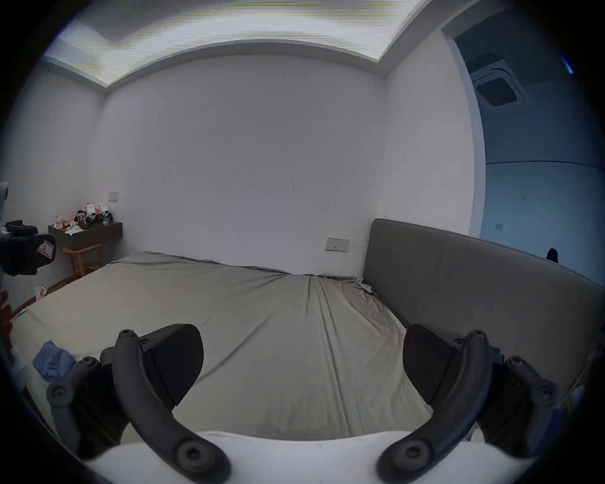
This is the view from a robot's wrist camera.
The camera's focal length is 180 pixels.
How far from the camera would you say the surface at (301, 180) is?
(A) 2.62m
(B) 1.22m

(B)

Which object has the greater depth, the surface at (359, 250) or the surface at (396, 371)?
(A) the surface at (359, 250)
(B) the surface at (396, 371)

(A)

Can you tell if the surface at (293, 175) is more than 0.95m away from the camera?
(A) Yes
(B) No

(A)

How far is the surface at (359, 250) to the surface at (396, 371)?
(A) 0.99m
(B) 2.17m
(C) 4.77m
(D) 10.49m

(A)

